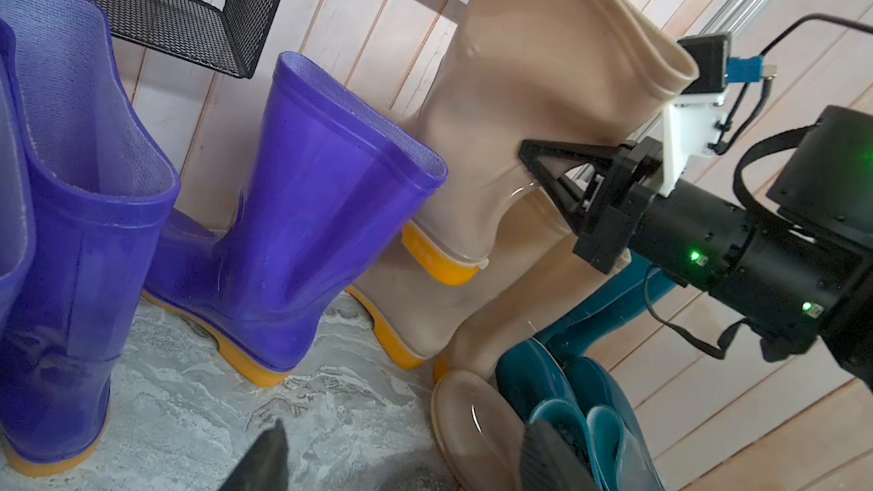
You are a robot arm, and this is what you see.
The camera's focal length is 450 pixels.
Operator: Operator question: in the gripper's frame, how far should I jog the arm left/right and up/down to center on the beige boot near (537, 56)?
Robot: 8.8cm right, then 2.8cm up
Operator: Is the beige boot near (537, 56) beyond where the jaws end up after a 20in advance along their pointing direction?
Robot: no
